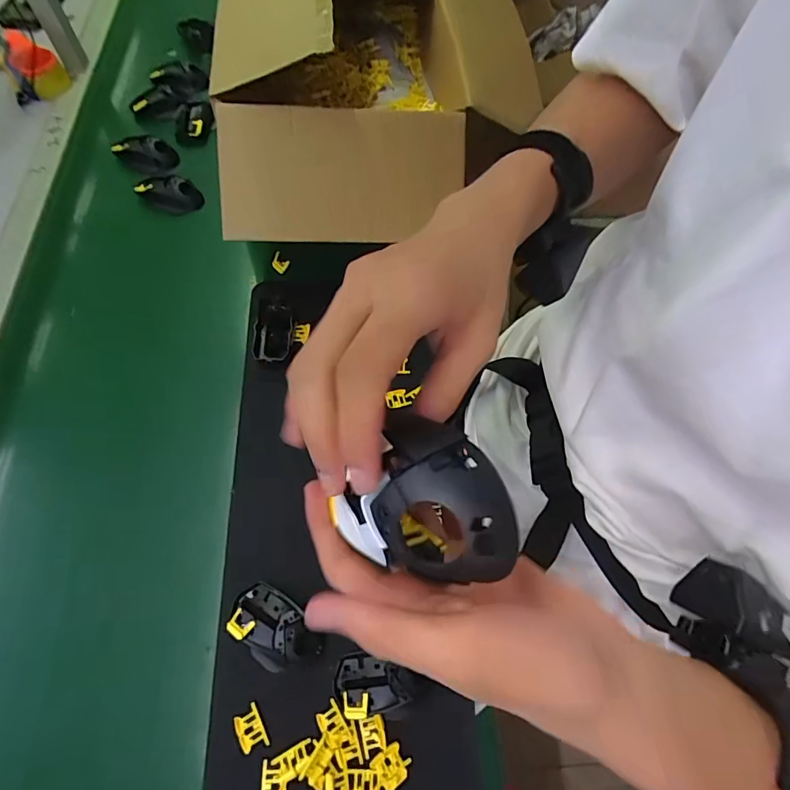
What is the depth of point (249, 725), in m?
0.495
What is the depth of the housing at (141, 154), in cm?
84.0
